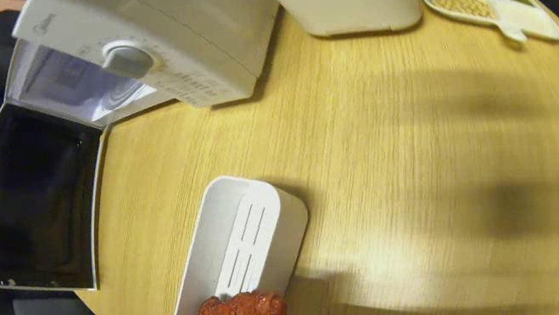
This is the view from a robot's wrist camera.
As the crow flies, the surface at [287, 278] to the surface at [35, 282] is 38 cm.
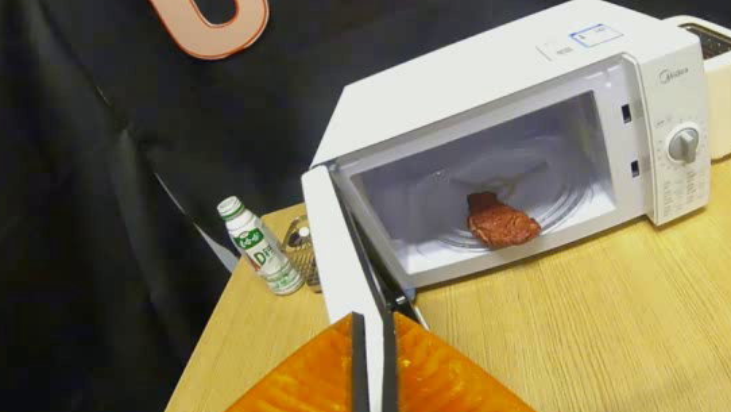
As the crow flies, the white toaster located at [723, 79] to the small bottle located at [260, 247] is 66 cm.
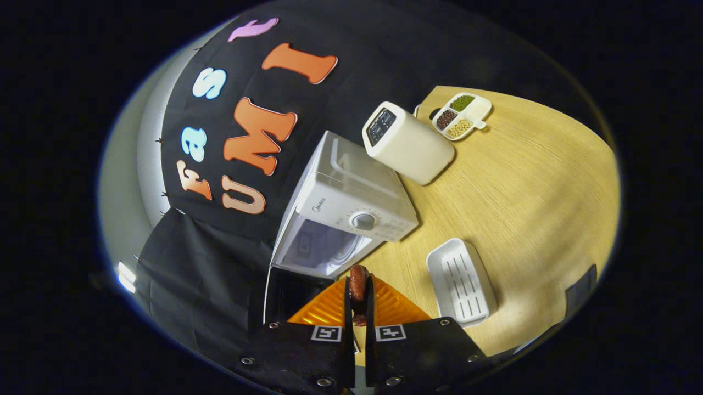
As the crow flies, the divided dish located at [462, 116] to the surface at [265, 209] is 104 cm.
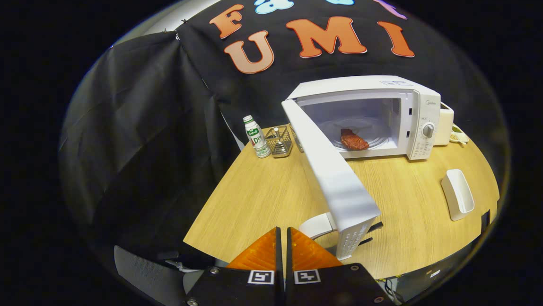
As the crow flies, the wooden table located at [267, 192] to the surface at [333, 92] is 37 cm.
